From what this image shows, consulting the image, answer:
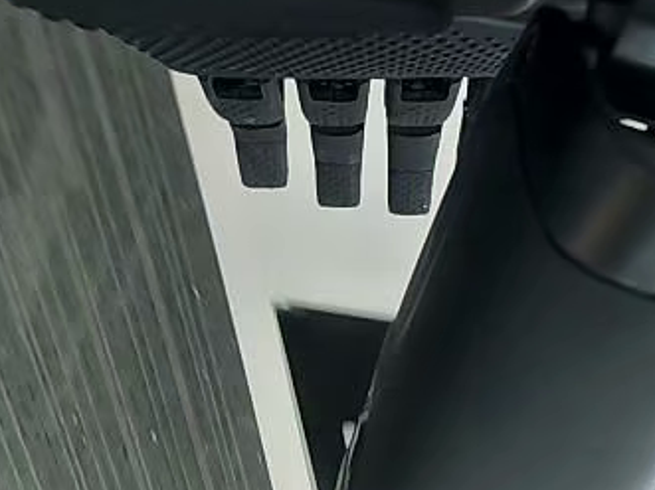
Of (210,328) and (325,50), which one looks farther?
(210,328)

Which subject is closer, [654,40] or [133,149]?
[654,40]

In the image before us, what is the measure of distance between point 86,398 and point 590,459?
73.8 cm

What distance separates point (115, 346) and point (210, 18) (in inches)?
28.58

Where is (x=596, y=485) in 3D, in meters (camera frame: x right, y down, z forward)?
(0.028, 0.025, 0.064)

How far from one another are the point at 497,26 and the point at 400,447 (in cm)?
6.0

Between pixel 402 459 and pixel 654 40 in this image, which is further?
pixel 402 459

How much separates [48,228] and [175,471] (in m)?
0.36

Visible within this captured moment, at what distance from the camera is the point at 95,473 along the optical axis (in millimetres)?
745

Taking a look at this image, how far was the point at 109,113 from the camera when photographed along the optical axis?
0.69 meters

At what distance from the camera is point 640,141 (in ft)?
0.15

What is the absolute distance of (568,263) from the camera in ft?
0.17

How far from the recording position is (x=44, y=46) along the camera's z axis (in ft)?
2.04

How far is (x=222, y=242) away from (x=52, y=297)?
0.665 ft

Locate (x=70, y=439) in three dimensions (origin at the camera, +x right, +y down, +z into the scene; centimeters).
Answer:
(-28.2, 21.2, 71.7)

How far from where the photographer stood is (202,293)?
82.0 centimetres

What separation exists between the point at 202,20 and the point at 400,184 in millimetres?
128

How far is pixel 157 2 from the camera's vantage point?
0.198ft

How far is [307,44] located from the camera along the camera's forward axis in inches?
3.65

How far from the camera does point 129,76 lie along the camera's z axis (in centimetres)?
69.5

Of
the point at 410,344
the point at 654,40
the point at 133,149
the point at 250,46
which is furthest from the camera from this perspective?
the point at 133,149

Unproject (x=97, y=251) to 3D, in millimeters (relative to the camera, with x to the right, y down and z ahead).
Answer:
(-256, 5, 702)

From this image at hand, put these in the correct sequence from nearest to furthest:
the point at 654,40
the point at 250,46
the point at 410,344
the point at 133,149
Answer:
the point at 654,40, the point at 410,344, the point at 250,46, the point at 133,149
